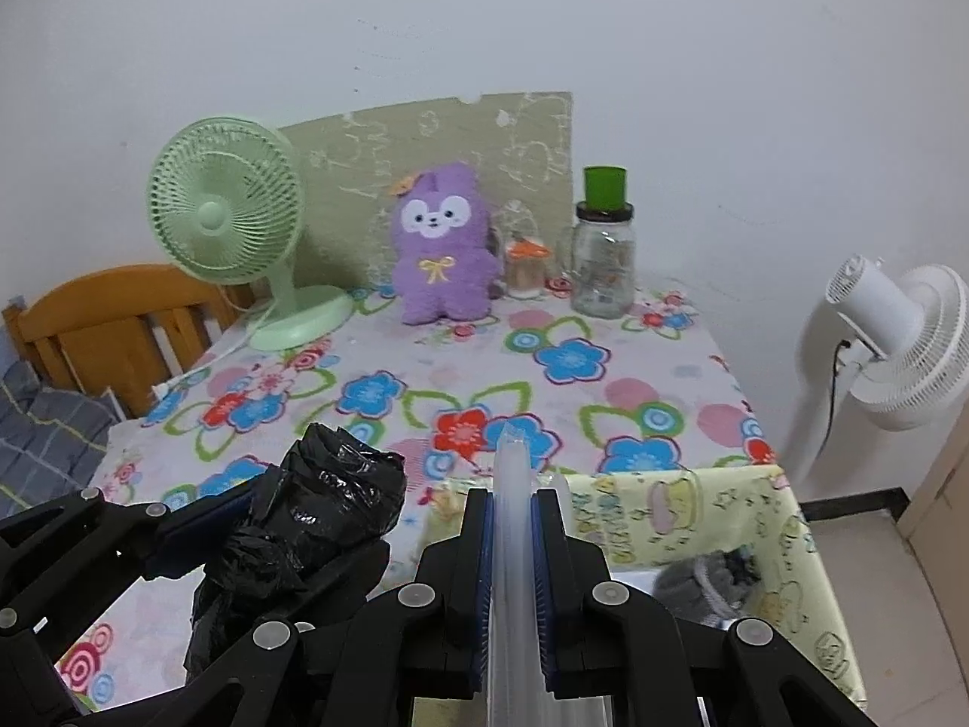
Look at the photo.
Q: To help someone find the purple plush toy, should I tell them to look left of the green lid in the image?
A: yes
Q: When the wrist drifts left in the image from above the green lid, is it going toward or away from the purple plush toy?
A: toward
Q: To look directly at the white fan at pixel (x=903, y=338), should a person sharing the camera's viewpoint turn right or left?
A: right
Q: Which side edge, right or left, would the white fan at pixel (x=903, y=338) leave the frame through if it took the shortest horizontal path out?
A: right
